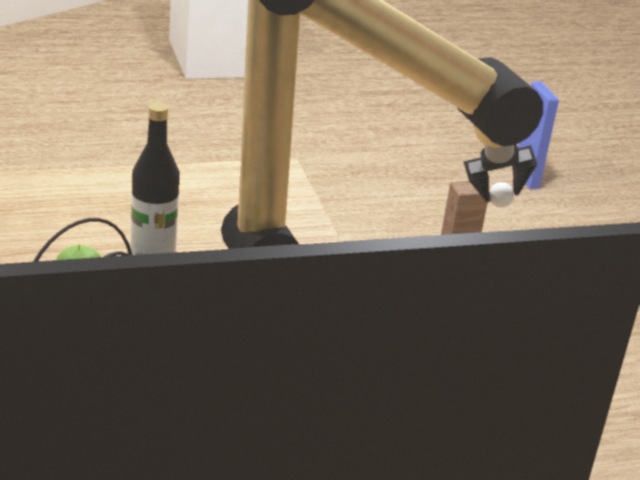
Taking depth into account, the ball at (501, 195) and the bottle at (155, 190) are 1.9 ft apart.
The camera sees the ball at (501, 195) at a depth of 6.8 ft.
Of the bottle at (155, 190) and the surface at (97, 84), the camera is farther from the surface at (97, 84).
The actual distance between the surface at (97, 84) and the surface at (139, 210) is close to 8.2 ft.
